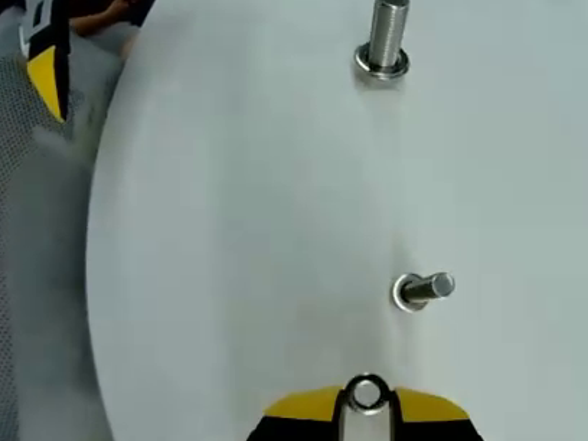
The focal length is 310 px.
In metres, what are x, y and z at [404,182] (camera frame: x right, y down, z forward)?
(0.063, -0.023, 0.168)

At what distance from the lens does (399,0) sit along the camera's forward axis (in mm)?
129

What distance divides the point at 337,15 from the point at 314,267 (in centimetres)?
21.0

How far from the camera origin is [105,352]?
0.553ft

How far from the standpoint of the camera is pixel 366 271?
0.515 feet

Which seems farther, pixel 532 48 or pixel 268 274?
pixel 532 48

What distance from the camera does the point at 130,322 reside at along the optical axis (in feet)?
0.561

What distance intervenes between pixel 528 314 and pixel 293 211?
0.502ft

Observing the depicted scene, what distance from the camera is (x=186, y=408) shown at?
15.1 centimetres

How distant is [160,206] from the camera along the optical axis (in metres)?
0.188

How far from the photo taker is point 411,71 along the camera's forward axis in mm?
191

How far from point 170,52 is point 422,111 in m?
0.223

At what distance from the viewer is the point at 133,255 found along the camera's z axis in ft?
0.599

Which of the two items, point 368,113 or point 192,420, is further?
point 368,113

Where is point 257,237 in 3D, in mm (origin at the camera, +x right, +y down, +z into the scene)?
(-21, 9, 172)

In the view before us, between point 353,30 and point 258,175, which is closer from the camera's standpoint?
point 258,175

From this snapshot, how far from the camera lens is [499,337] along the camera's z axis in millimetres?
134

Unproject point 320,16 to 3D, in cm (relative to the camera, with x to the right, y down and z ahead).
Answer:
(1.3, -17.5, 22.0)

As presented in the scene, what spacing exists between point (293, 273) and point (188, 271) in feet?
0.209

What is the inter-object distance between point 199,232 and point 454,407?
0.158 metres

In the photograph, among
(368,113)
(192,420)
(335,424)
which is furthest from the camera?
(368,113)

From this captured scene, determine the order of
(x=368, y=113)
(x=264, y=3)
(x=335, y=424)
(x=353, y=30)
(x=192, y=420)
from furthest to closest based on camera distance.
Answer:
(x=264, y=3) → (x=353, y=30) → (x=368, y=113) → (x=192, y=420) → (x=335, y=424)

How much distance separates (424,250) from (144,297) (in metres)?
0.170
